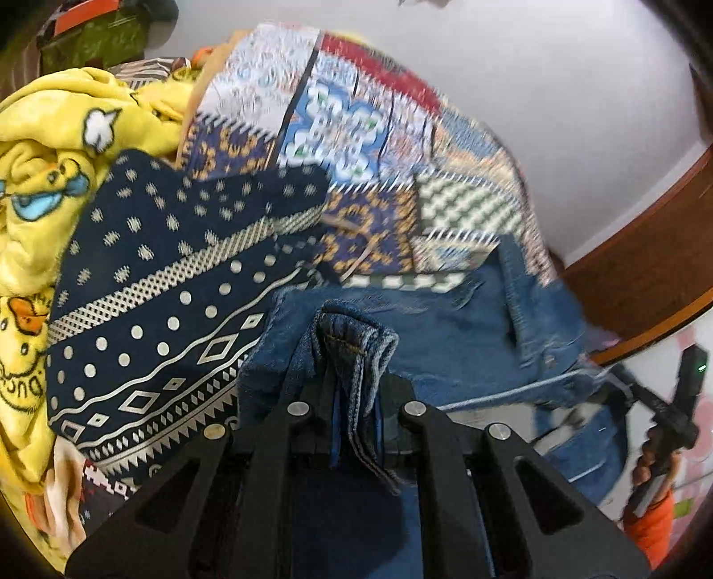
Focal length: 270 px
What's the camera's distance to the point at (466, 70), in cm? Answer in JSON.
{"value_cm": 83.1}
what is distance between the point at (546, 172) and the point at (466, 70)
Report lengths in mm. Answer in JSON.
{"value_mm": 778}
